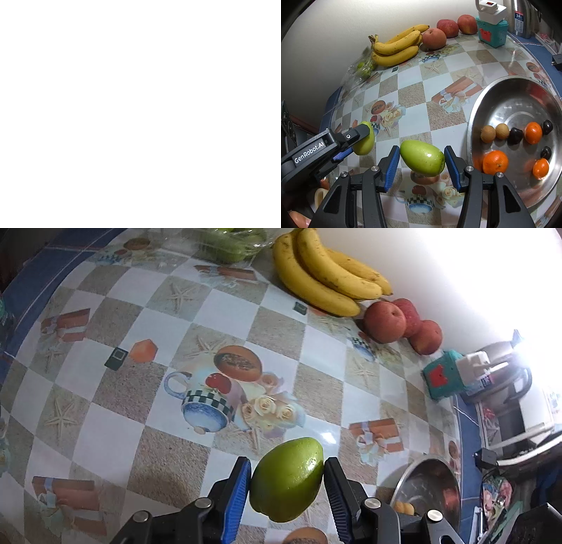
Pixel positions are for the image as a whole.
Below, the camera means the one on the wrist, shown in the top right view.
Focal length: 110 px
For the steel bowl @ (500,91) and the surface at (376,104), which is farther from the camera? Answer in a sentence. For the steel bowl @ (500,91) versus the surface at (376,104), the deeper object is the surface at (376,104).
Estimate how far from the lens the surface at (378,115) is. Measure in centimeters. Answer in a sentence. The distance between the lens and the surface at (378,115) is 26.1 centimeters.
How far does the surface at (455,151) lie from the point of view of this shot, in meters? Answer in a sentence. The surface at (455,151) has a depth from the camera of 0.166 meters.
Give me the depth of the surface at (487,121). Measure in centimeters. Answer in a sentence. The surface at (487,121) has a depth from the camera of 15.6 centimeters.
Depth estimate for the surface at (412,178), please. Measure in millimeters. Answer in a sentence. The z-distance from the camera to the surface at (412,178) is 176 millimeters.
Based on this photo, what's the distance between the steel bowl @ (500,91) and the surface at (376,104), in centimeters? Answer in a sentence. Going straight from the steel bowl @ (500,91) to the surface at (376,104) covers 29.6 centimeters.
